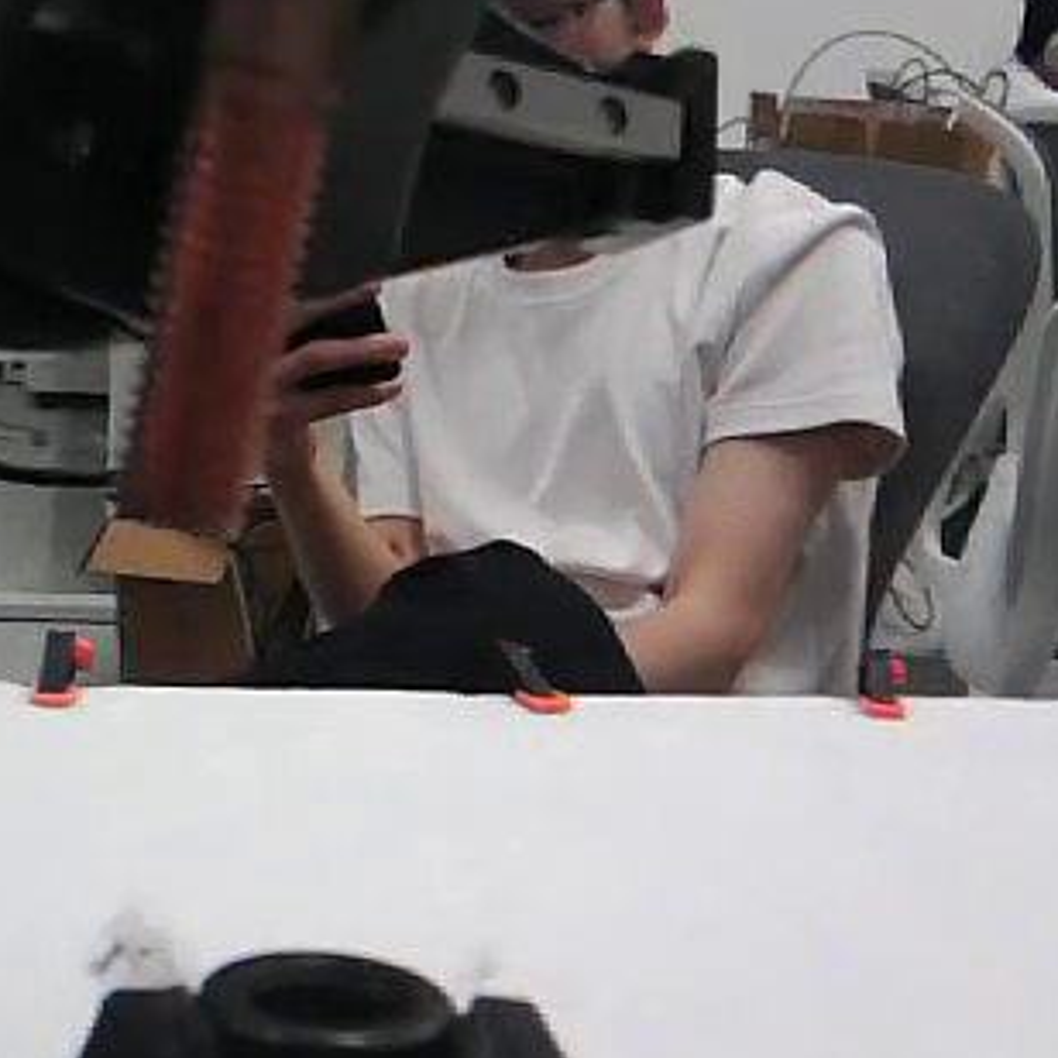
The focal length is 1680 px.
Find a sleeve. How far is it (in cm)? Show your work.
Location: (808, 355)
Edges: (803, 211), (803, 427)
Size in the image = 427 - 211 = 216 px
Real size ≈ 12.7 cm
Depth = focal length * real size / size in the image = 1680 * 12.7 / 216 = 98.8 cm
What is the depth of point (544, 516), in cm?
102.1
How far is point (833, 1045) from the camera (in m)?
0.45
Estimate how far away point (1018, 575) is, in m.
1.19
